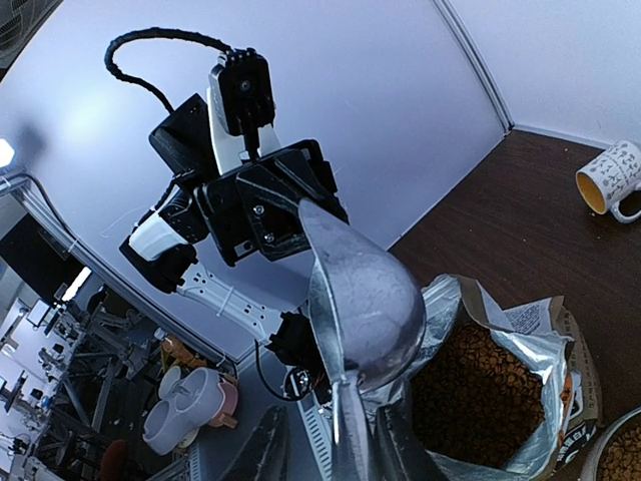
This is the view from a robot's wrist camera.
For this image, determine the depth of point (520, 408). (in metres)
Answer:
Point (520, 408) sits about 0.25 m away.
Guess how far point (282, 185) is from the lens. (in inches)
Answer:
Around 8 in.
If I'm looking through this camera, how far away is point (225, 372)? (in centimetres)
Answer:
Around 84 cm.
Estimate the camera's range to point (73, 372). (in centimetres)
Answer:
Estimated at 291 cm.
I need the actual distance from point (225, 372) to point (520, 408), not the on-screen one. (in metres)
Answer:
Best guess: 0.77 m.
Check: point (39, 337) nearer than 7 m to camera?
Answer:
yes
